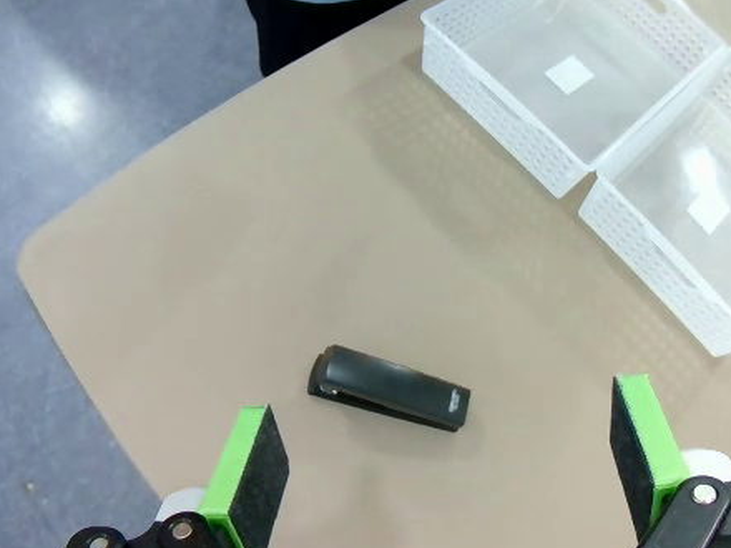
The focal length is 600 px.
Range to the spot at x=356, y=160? 21.2 inches.
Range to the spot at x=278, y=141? 21.2 inches.
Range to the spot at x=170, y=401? 17.7 inches.
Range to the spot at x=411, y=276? 19.8 inches.
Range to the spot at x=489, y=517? 17.2 inches.
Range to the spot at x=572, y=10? 25.3 inches.
